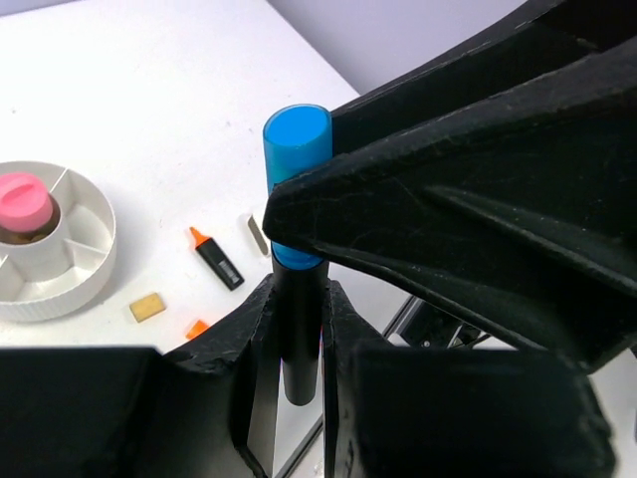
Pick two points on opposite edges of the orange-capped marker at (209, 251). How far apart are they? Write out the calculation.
Physical size ≈ 10.1 cm
Edges: (189, 228), (239, 285)
Size in pixels = √((239 - 189)² + (285 - 228)²) = 76 px
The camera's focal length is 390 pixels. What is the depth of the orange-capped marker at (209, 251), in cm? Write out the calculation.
Depth = focal length × physical size / size in pixels = 390 × 10.1 / 76 = 51.8 cm
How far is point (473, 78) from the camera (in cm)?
9.7
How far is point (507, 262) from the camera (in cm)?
8.8
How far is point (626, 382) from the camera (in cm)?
75.5
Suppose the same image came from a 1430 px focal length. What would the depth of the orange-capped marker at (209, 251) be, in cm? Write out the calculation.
Depth = focal length × physical size / size in pixels = 1430 × 10.1 / 76 = 190.0 cm
